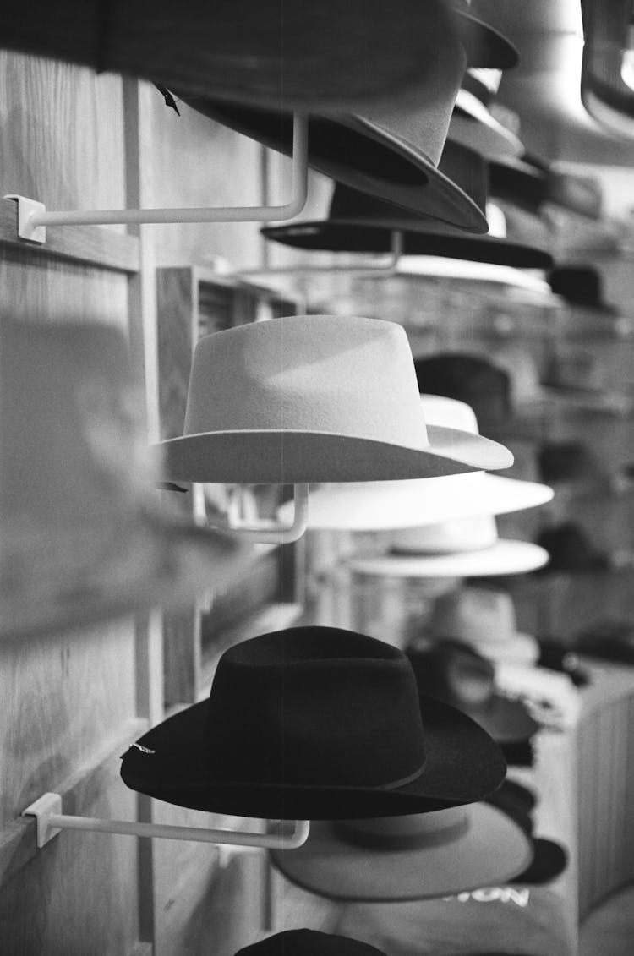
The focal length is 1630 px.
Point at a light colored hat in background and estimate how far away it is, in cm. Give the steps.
Position in the image: (314, 407)
Edges: (188, 399), (511, 456)
Apparent span = sqrt((511 - 188)^2 + (456 - 399)^2) = 328 px
Real span: about 29.5 cm
Depth = focal length * real span / apparent span = 1630 * 29.5 / 328 = 146.6 cm
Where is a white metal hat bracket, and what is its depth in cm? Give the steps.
Position in the image: (162, 831)
Edges: (22, 814), (306, 839)
Apparent span = sqrt((306 - 22)^2 + (839 - 814)^2) = 285 px
Real span: about 25.6 cm
Depth = focal length * real span / apparent span = 1630 * 25.6 / 285 = 146.4 cm
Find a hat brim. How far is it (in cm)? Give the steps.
Position in the image: (206, 785)
Edges: (123, 773), (505, 771)
Apparent span = sqrt((505 - 123)^2 + (773 - 771)^2) = 382 px
Real span: about 34.2 cm
Depth = focal length * real span / apparent span = 1630 * 34.2 / 382 = 145.9 cm
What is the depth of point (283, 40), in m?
1.101
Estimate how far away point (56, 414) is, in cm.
112.7
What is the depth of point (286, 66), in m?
1.098
